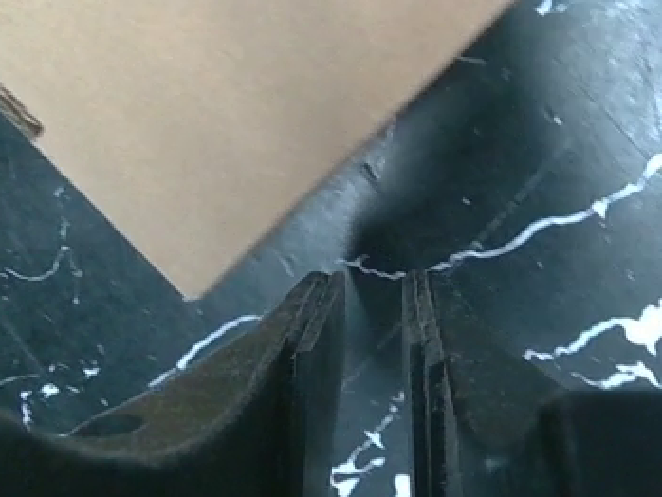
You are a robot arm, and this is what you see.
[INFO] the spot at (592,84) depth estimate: 0.144 m
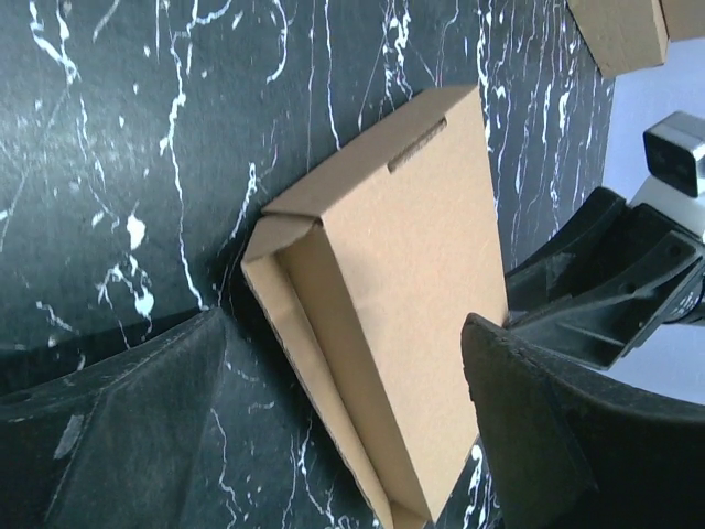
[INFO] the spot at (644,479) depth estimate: 0.058 m
